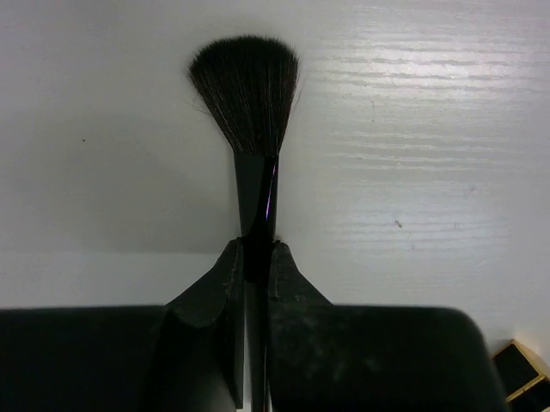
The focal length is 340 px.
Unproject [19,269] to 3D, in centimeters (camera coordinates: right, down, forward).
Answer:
(-12.0, 2.9, 15.5)

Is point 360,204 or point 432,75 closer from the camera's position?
point 432,75

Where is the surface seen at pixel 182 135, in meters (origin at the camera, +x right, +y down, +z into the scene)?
(-0.037, -0.028, 0.130)

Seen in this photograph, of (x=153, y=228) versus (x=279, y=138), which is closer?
(x=279, y=138)

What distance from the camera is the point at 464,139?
132 millimetres

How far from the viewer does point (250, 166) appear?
127 mm

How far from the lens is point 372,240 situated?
0.150 m

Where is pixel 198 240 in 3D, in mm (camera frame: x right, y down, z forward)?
(-35, 15, 149)

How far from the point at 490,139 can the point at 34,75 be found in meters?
0.174

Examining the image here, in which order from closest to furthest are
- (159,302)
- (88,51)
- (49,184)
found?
(88,51) → (49,184) → (159,302)

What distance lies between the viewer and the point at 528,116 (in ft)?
0.421

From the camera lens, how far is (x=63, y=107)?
0.412 feet

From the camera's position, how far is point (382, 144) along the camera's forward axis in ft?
0.435

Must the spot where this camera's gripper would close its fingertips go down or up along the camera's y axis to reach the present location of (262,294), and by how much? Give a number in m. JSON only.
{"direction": "down", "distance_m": 0.020}

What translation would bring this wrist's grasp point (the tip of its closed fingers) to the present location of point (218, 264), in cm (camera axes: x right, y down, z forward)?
(-1.3, 0.0, -4.0)

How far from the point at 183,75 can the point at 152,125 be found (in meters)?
0.023

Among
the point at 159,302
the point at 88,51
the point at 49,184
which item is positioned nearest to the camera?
the point at 88,51

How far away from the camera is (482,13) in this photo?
0.114 meters

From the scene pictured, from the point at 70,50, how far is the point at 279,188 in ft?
0.297

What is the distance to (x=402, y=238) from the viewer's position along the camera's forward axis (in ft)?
0.491

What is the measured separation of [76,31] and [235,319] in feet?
0.368

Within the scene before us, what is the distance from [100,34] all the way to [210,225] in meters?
0.081

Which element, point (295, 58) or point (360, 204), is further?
point (360, 204)

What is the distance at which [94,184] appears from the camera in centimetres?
13.8

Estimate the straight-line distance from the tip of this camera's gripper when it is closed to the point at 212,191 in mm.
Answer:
33

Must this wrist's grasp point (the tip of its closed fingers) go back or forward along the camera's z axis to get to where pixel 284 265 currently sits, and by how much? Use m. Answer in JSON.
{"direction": "back", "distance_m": 0.039}
